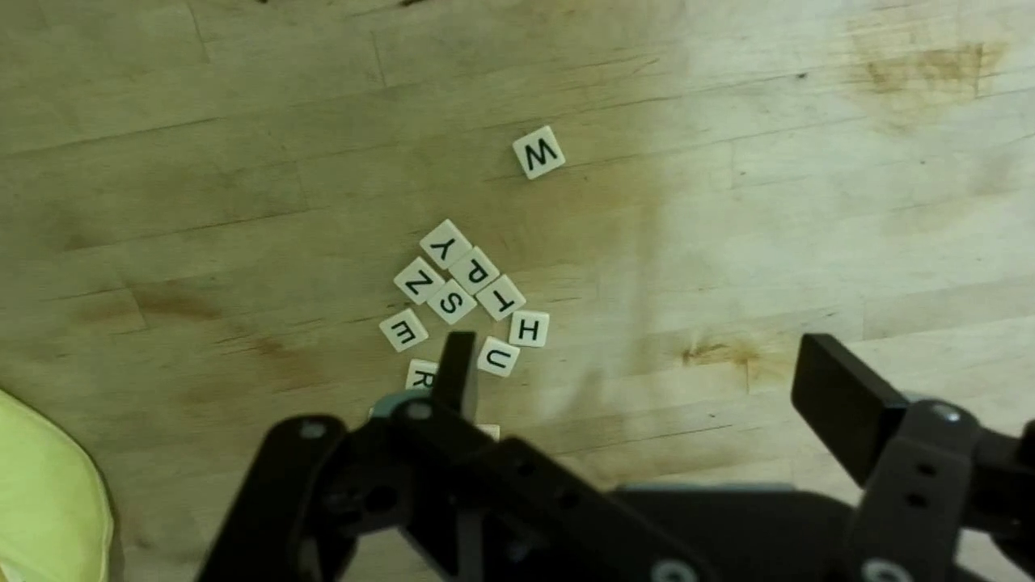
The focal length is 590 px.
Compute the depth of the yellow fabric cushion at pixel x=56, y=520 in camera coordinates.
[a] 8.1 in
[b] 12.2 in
[b]
